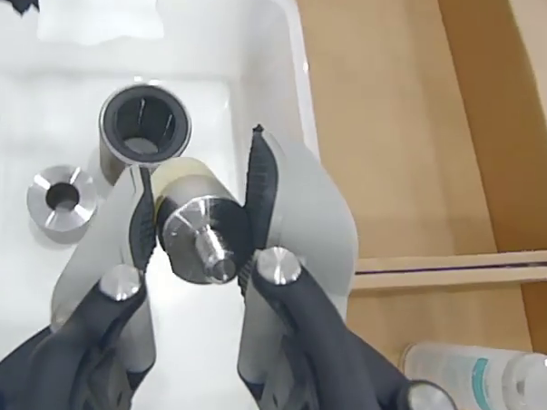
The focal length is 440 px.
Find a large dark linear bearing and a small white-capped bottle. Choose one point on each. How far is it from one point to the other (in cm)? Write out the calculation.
Large dark linear bearing: pixel (143, 121), depth ≈ 26.4 cm
Small white-capped bottle: pixel (531, 390), depth ≈ 21.0 cm
Offset in the image plane ≈ 25.0 cm
Depth offset = 26.4 − 21.0 = 5.4 cm
Straight-line distance = √(offset in the image plane² + depth offset²) = √(25.0² + 5.4²) = 25.6 cm
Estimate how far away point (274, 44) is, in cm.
26.9
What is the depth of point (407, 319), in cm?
31.4
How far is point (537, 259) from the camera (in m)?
0.278
